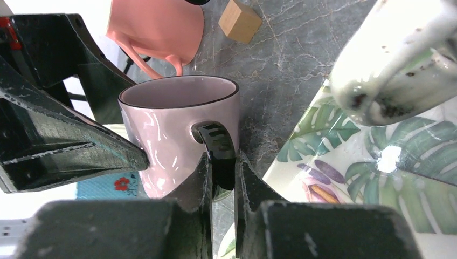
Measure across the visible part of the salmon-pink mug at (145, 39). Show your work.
Physical size ≈ 10.3 cm
Opposite edges: (111, 39), (201, 39)
Size in the image = 201 − 111 = 90 px
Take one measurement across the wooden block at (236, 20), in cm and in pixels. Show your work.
Physical size ≈ 3.4 cm
Opposite edges: (222, 13), (256, 31)
Size in the image = √((256 − 222)² + (31 − 13)²) = 38 px
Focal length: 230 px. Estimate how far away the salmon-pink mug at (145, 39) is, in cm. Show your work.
Depth = focal length × physical size ÷ size in the image = 230 × 10.3 ÷ 90 = 26.3 cm
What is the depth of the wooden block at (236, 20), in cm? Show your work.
Depth = focal length × physical size ÷ size in the image = 230 × 3.4 ÷ 38 = 20.6 cm
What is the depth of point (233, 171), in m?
0.112
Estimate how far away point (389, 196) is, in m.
0.115
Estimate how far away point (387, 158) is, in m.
0.117
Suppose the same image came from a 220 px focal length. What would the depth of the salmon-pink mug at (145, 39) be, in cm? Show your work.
Depth = focal length × physical size ÷ size in the image = 220 × 10.3 ÷ 90 = 25.2 cm
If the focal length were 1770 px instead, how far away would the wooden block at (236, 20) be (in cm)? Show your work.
Depth = focal length × physical size ÷ size in the image = 1770 × 3.4 ÷ 38 = 158.4 cm
